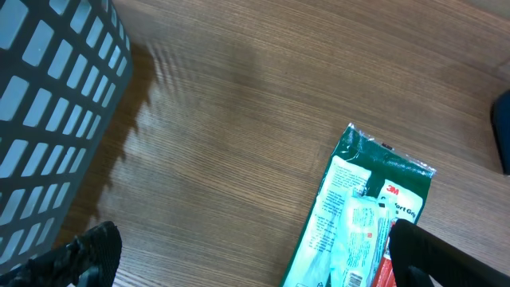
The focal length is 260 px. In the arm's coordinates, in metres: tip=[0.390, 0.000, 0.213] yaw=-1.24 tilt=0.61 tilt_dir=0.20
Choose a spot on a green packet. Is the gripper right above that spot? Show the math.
Green packet: pixel (370, 171)
Where the gripper would land: (237, 198)
Error right in the image ≈ 0.165 m
Error up in the image ≈ 0.034 m
Image right, in the arm's axes = (cos(yaw), sin(yaw)) = (cos(-1.24), sin(-1.24)) = (0.325, -0.946)
Image up, in the arm's axes = (-sin(yaw), cos(yaw)) = (0.946, 0.325)
Move = error right × image right + error up × image up = 0.165 × (0.325, -0.946) + 0.034 × (0.946, 0.325) = (0.086, -0.145) m
New position = tip + move = (0.390, 0.000) + (0.086, -0.145) = (0.476, -0.145) m
Distance to move = √(0.086² + (-0.145)²) = 0.169 m
Lined up (within 0.02 m)? 0.169 ≥ 0.02, so no
